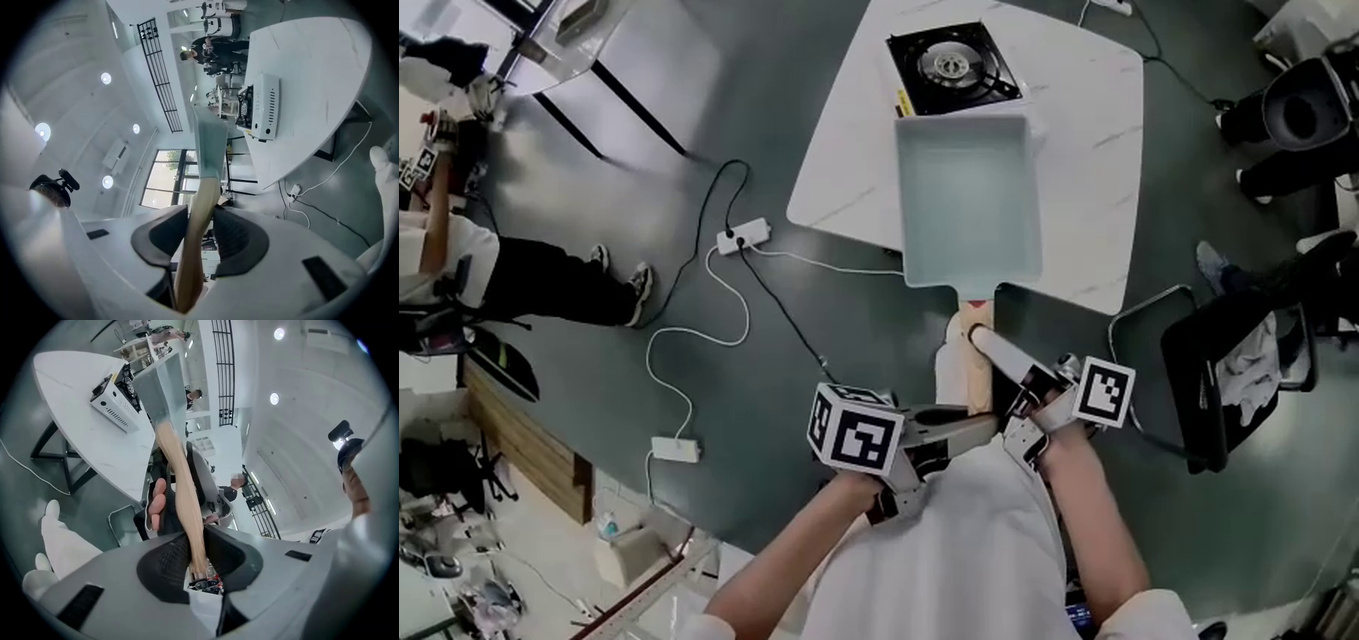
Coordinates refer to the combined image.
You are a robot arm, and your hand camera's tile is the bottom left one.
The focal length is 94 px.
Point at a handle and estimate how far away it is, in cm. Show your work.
Position in the image: (181, 489)
Opposite edges: (175, 501), (197, 495)
Size in the image = √((197 - 175)² + (501 - 495)²) = 23 px
True size ≈ 2.3 cm
Depth = focal length × true size / size in the image = 94 × 2.3 / 23 = 9.4 cm
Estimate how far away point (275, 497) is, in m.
4.781
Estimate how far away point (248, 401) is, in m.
3.663
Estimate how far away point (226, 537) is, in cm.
7.1
